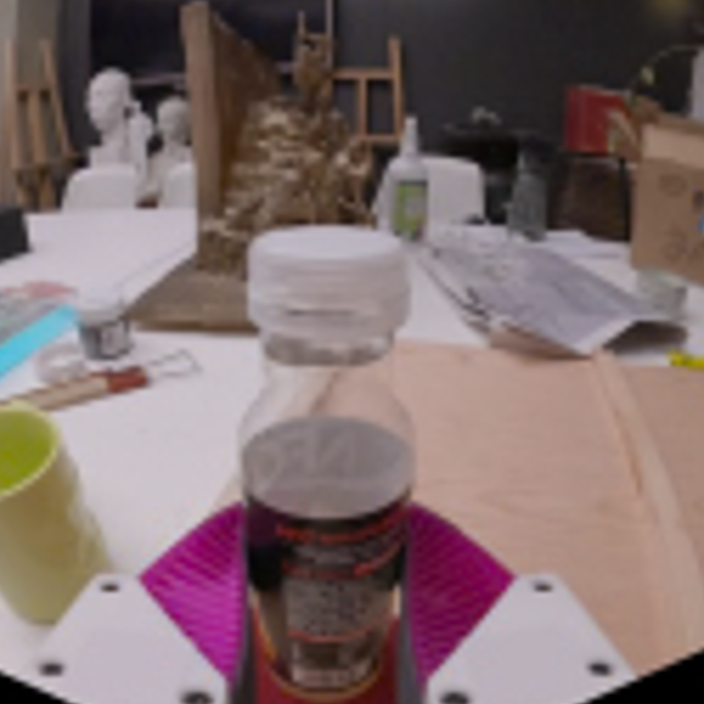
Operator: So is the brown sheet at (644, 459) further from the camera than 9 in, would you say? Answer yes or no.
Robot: yes
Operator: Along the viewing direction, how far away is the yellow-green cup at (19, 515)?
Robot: 6.7 in
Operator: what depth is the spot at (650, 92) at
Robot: 77.9 in
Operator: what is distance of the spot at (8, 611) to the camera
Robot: 7.7 in
